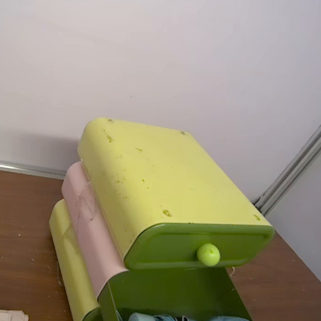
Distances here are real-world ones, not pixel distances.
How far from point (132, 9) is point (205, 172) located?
0.314 metres

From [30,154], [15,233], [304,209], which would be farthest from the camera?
[304,209]

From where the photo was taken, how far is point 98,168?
0.378 m

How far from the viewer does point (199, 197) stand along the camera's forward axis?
1.272 feet

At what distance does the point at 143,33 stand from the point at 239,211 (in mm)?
361

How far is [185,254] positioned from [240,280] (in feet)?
1.227

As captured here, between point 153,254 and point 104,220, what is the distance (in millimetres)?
68

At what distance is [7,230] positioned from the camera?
18.90 inches

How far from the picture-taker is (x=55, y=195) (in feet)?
1.998

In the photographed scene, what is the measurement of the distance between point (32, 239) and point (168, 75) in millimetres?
413

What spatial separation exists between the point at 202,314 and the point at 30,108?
17.50 inches

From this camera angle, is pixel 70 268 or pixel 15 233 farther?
pixel 15 233

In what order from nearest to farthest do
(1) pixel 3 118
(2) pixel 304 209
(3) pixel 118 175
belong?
(3) pixel 118 175 → (1) pixel 3 118 → (2) pixel 304 209

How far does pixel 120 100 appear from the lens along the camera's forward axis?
668 mm

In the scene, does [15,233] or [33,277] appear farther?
[15,233]

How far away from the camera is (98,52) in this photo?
1.925 ft

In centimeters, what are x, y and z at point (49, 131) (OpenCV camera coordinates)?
(-23.9, -5.7, 63.8)

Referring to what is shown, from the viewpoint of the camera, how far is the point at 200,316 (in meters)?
0.458

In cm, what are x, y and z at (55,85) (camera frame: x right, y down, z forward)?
(-20.6, -13.8, 58.6)

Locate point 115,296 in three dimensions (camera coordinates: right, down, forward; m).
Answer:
(-0.056, 0.155, 0.386)

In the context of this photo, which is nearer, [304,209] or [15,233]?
[15,233]

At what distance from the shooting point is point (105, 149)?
0.373m

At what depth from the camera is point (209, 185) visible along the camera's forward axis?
0.418 meters
